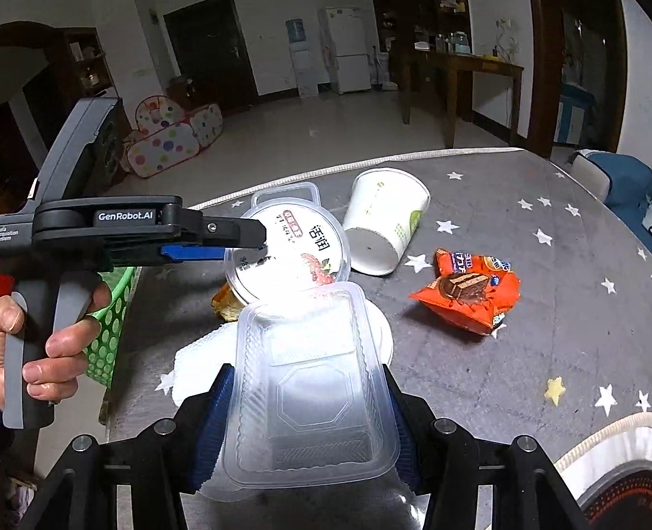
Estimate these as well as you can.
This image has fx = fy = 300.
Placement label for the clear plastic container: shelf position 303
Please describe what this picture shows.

The picture shows a hand-held gripper in front of a star-patterned table bearing clear plastic containers, a white paper cup and an orange snack packet, with a tiled room in the background.

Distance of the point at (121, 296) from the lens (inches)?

approximately 13.4 in

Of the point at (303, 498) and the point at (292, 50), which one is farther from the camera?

the point at (292, 50)

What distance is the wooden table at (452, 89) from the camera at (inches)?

approximately 68.1 in

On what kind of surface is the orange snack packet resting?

The orange snack packet is resting on a grey table covering patterned with stars.

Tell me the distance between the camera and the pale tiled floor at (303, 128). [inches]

approximately 109.2 in

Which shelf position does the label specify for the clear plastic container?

Shelf position 303

